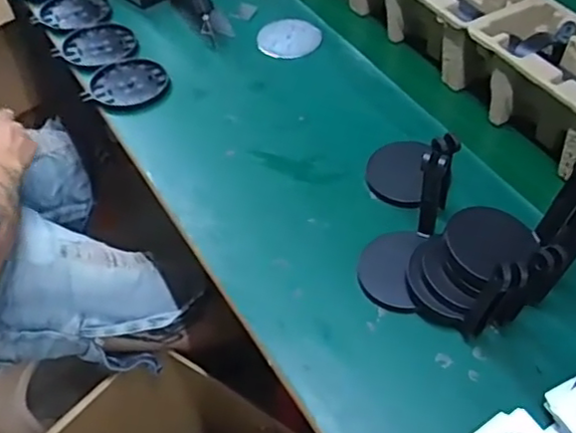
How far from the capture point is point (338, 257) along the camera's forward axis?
64.7 centimetres

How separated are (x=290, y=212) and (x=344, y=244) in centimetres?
7.5

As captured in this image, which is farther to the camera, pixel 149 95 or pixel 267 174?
pixel 149 95

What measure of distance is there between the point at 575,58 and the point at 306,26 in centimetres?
39.8

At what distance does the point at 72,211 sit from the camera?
1.18 m

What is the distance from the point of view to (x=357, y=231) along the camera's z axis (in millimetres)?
667

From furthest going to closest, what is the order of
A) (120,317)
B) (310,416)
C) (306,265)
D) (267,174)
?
(120,317) → (267,174) → (306,265) → (310,416)

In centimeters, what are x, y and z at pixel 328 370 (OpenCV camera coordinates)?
(3.9, 14.7, 56.9)

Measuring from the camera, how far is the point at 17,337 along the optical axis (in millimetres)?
894

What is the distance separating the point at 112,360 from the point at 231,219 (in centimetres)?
35.4

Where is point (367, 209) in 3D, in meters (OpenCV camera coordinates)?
(0.092, -0.007, 0.690)

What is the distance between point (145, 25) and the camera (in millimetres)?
980

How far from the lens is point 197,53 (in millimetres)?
927

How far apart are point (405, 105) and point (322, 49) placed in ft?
0.57

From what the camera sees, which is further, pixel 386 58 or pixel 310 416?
pixel 386 58

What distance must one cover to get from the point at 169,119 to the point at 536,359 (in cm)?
54.2

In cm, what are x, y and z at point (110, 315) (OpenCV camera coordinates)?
(-24.6, 14.2, 90.2)

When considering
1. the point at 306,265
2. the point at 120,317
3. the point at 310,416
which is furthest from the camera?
the point at 120,317

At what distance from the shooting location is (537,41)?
0.71 metres

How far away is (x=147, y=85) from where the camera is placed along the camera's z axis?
0.88 m

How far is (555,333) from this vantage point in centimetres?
56.8

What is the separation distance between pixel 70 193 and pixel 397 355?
0.79 metres

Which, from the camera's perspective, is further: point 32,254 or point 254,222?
point 32,254
